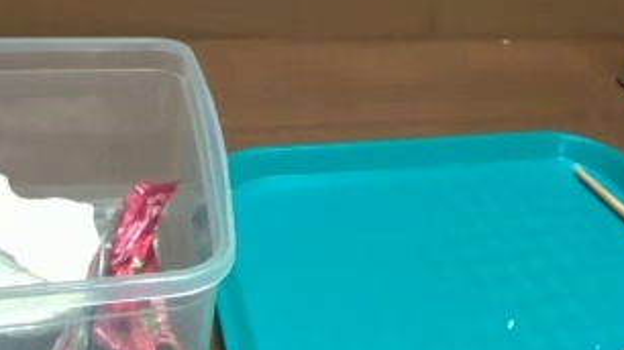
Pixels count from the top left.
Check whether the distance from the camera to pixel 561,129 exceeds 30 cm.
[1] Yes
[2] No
1

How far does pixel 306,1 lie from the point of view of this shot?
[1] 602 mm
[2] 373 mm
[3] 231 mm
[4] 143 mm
1

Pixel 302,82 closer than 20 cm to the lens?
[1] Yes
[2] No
2

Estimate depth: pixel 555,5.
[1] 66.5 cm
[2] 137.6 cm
1

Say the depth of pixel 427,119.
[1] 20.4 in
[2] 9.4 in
1

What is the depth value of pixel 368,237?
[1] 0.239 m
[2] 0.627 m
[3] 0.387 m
3

